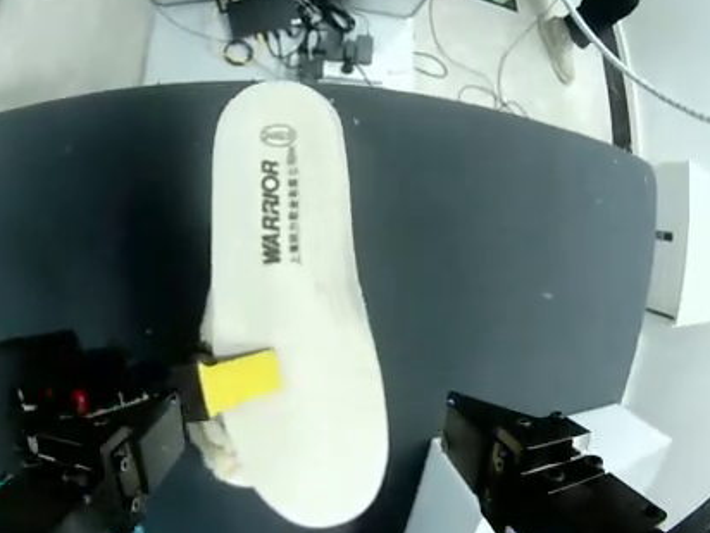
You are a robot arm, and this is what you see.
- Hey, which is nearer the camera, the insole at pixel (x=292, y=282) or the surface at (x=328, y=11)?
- the insole at pixel (x=292, y=282)
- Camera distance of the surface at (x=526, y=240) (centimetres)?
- 38.9 centimetres
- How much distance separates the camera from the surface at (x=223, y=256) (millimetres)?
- 162 millimetres
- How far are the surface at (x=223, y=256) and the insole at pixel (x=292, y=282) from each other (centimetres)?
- 3.5 centimetres
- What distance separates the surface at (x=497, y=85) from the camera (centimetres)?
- 115.6 centimetres
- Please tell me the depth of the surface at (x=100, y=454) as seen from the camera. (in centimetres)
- 5.3 centimetres
